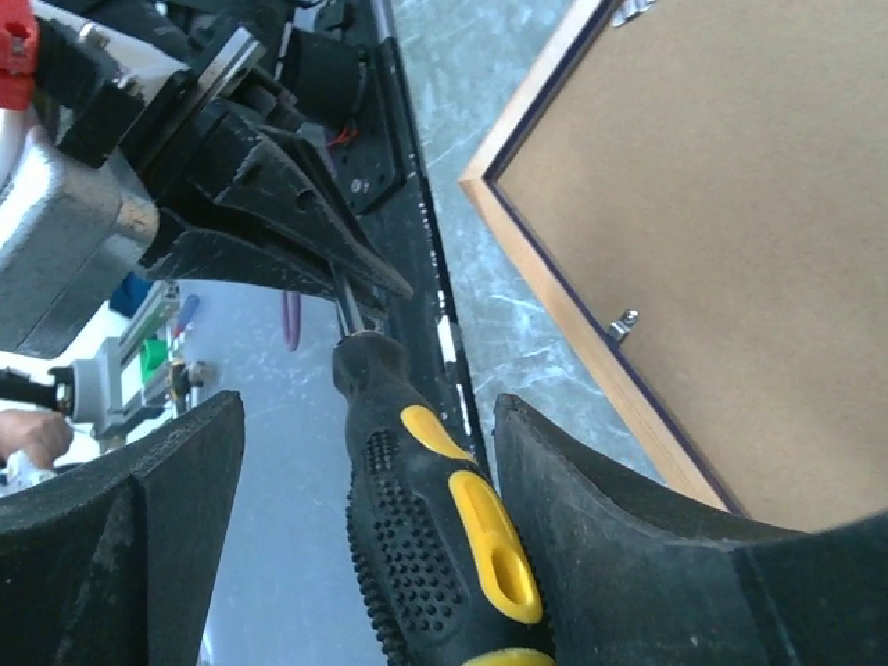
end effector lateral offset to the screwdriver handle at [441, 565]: Right: 0.6 inches
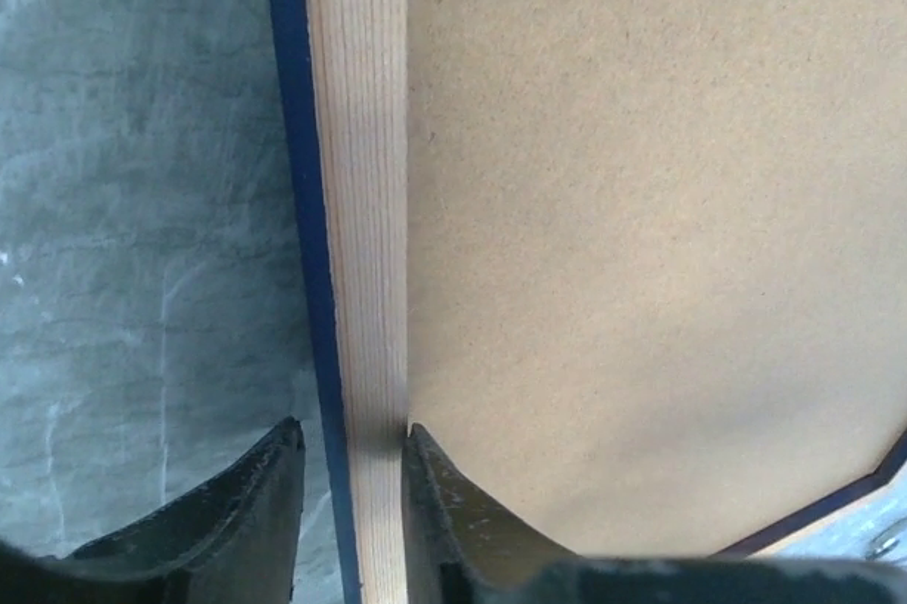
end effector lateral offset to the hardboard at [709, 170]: Right: 3.3 inches
